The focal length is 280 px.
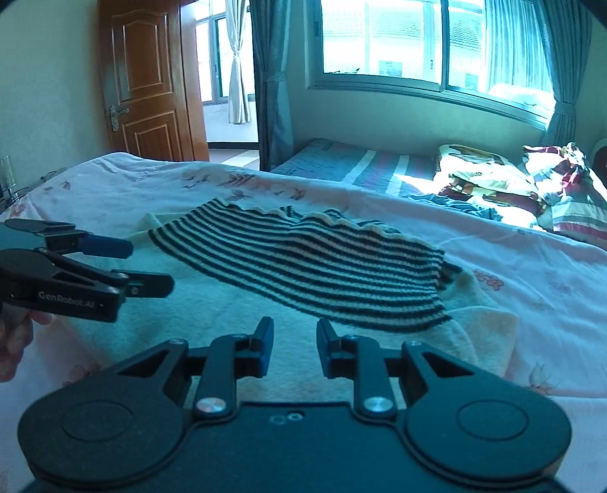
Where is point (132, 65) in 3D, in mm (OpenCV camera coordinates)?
(-1250, -1467, 1494)

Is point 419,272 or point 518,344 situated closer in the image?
point 518,344

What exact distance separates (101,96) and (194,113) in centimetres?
92.4

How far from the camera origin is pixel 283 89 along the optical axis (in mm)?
1639

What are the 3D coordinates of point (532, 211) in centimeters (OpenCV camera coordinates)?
(100.1, -20.0, 87.7)

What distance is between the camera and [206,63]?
128.41 inches

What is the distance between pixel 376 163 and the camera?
1.45 m

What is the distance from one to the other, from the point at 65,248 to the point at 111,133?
2.06 meters

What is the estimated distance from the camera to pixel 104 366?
18.2 cm

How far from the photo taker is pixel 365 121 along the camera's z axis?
1.63 m

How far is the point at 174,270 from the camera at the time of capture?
0.869 feet

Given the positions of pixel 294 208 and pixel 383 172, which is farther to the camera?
pixel 383 172

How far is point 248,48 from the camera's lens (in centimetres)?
302.9

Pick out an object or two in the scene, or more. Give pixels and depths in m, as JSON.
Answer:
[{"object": "wooden door", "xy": [144, 83], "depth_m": 1.661}]

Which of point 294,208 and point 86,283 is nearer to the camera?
point 86,283

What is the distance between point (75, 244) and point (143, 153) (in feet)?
7.05

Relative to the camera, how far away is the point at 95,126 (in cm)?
153.0

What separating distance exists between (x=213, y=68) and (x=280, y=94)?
263.5 cm
